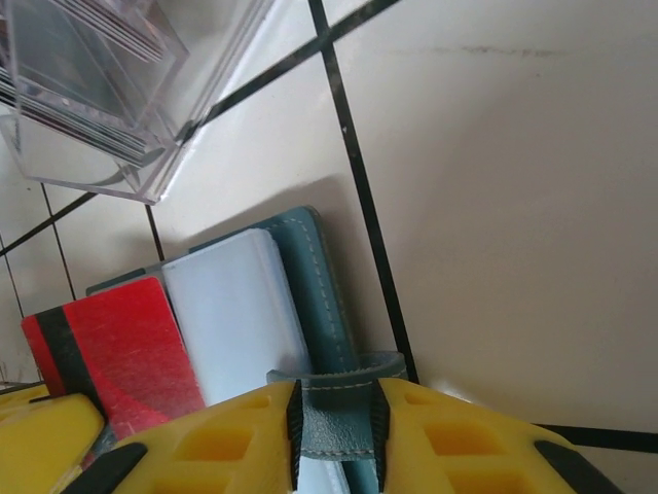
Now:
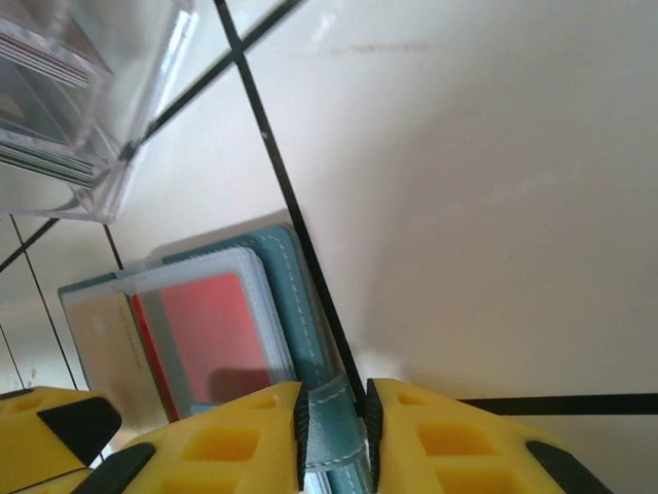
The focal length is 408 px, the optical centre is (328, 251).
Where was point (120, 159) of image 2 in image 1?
[176, 138]
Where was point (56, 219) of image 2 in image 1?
[93, 194]
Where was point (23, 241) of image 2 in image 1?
[52, 213]
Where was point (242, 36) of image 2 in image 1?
[331, 25]
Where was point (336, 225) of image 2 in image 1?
[414, 228]
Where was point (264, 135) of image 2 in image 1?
[344, 128]
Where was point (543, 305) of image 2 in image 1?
[643, 331]
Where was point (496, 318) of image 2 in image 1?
[585, 340]
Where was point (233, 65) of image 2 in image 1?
[319, 54]
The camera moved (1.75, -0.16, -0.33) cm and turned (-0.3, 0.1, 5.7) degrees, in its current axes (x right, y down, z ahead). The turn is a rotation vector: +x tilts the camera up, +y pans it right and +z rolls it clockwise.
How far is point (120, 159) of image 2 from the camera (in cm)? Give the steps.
Same point in image 1: (176, 138)
Lens distortion: small
Without the rotation = (176, 138) rotated by (0.3, -0.1, -5.7) degrees = (164, 151)
Shift in x = 164 - 120 = 44 px
Pixels from centre = 164 - 328 = -164 px
Depth = (focal length * move right - pixels from centre * move ahead) / shift = (408 * 1.75 - (-164) * (-0.33)) / 44 = (714 - 54.12) / 44 = 659.88 / 44 = 15.0 cm
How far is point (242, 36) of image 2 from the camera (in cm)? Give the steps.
Same point in image 1: (331, 25)
Lens distortion: small
Without the rotation = (331, 25) rotated by (0.3, -0.1, -5.7) degrees = (308, 23)
Shift in x = 308 - 242 = 66 px
Pixels from centre = 308 - 328 = -20 px
Depth = (focal length * move right - pixels from centre * move ahead) / shift = (408 * 1.75 - (-20) * (-0.33)) / 66 = (714 - 6.6) / 66 = 707.4 / 66 = 10.7 cm
